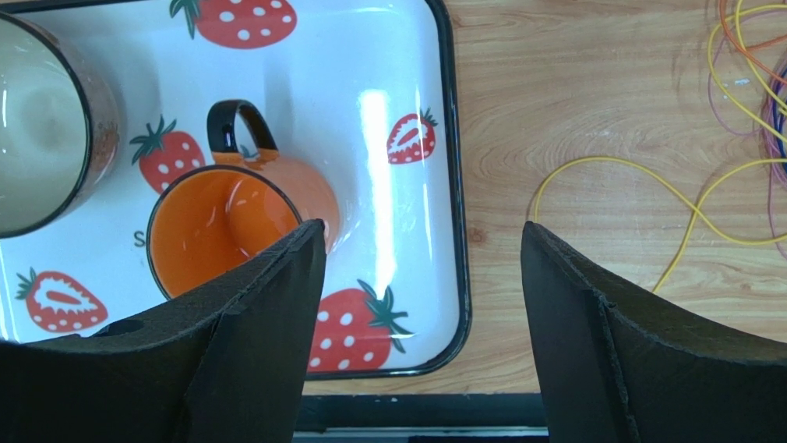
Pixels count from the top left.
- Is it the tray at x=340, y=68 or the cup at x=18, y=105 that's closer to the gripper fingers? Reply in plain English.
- The answer is the tray.
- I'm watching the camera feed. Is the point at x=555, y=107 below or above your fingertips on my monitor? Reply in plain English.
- In the image, the point at x=555, y=107 is above the fingertips.
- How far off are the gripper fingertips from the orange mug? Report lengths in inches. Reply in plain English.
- Around 8.8 inches, I'd say.
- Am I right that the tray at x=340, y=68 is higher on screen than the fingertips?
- Yes.
